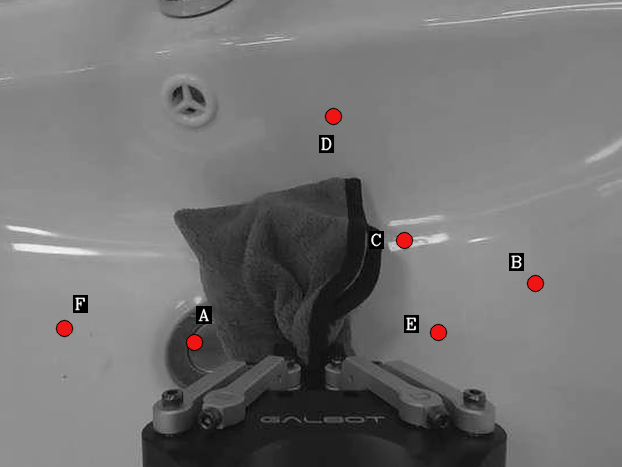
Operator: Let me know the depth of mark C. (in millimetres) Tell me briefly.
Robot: 252 mm, roughly.
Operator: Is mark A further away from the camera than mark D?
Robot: Yes.
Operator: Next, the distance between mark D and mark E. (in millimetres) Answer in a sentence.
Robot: It's about 124 mm.
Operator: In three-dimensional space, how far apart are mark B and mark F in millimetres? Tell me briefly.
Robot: Approximately 268 mm.
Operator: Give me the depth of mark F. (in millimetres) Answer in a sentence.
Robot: It's about 258 mm away.
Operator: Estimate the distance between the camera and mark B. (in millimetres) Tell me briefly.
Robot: 238 mm, roughly.
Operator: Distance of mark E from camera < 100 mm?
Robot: No.
